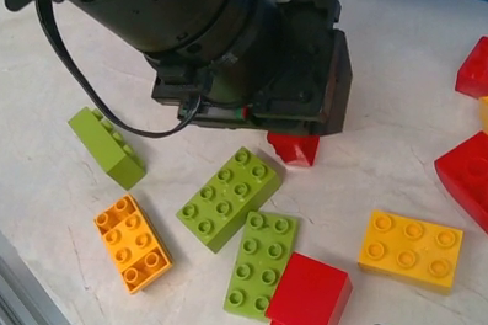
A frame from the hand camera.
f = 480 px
**Question:** Would a robot that believes the lime green brick @ [268, 232] is further right than the orange-yellow lego @ [140, 259] in this view be mistaken?
**Answer:** no

**Question:** In the camera's view, should the gripper head left or right to get from the orange-yellow lego @ [140, 259] to the lime green brick @ [268, 232]?
**Answer:** right

